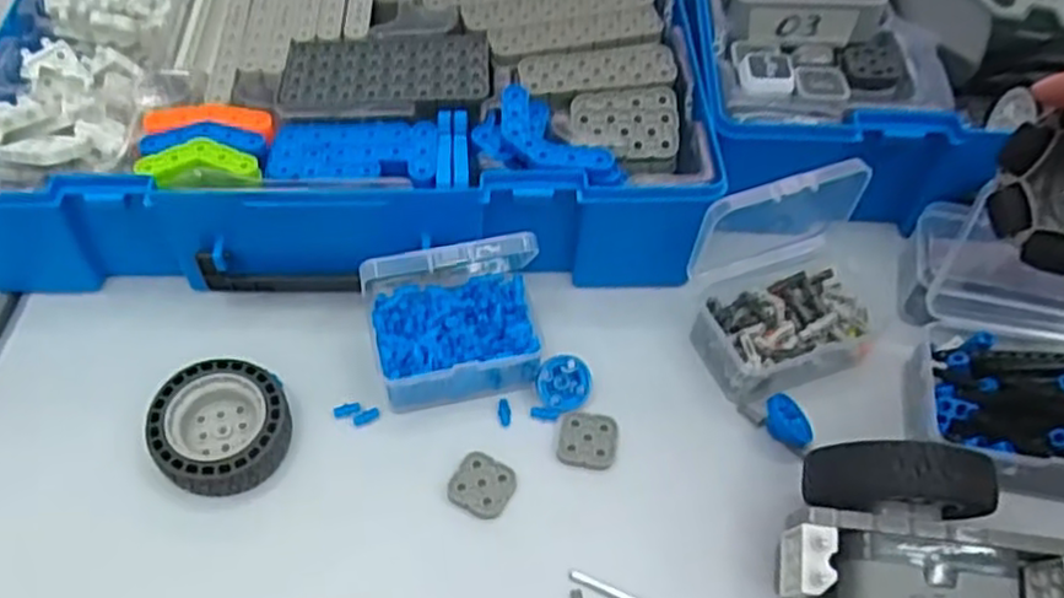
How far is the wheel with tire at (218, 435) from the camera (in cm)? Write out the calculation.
Opposite edges: (143, 427), (293, 427)
True size ~ 6.6 cm
Apparent size = 293 - 143 = 150 px
Focal length ~ 820 px
Depth = focal length * true size / apparent size = 820 * 6.6 / 150 = 36.1 cm
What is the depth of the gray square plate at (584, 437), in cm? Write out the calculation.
Opposite edges: (556, 441), (618, 441)
True size ~ 2.7 cm
Apparent size = 618 - 556 = 62 px
Depth = focal length * true size / apparent size = 820 * 2.7 / 62 = 35.7 cm
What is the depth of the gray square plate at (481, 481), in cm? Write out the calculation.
Opposite edges: (455, 469), (509, 502)
True size ~ 2.7 cm
Apparent size = sqrt((509 - 455)**2 + (502 - 469)**2) = 63 px
Depth = focal length * true size / apparent size = 820 * 2.7 / 63 = 35.1 cm
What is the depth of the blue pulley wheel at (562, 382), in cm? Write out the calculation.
Opposite edges: (557, 354), (557, 418)
True size ~ 2.9 cm
Apparent size = 418 - 354 = 64 px
Depth = focal length * true size / apparent size = 820 * 2.9 / 64 = 37.2 cm
